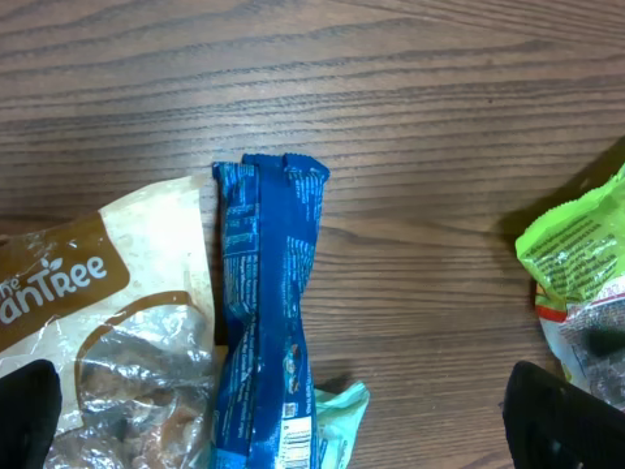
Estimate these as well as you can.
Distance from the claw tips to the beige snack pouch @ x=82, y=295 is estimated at 11.8 centimeters.
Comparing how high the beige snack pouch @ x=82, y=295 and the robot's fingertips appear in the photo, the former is higher.
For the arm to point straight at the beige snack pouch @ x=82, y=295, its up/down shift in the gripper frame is 2.9 centimeters down.
